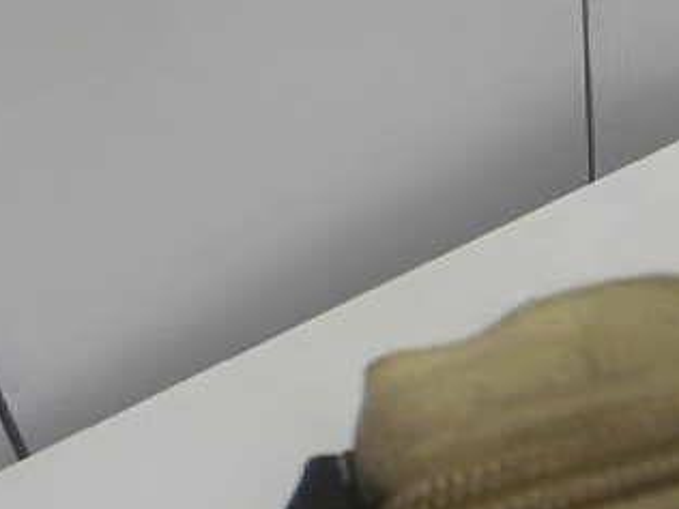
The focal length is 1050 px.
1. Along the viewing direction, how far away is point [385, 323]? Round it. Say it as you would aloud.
Fifty-two centimetres
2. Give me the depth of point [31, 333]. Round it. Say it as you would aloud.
Forty-eight centimetres
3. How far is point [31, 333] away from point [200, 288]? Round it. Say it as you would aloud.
Eight centimetres
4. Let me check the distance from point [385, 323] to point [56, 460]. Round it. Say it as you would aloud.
Sixteen centimetres
